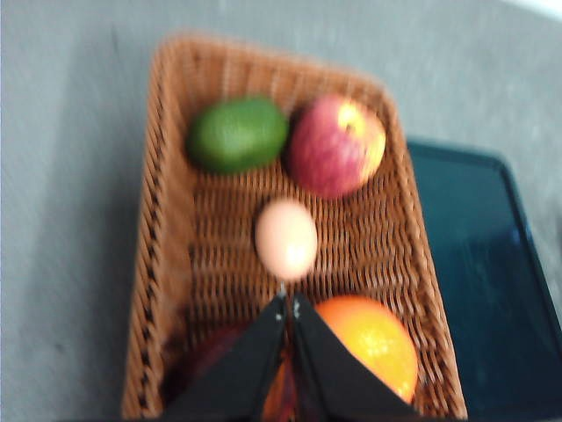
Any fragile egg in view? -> Yes.
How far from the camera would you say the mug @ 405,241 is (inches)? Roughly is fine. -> Not in the image.
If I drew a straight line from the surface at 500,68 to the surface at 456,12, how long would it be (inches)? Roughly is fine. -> 4 in.
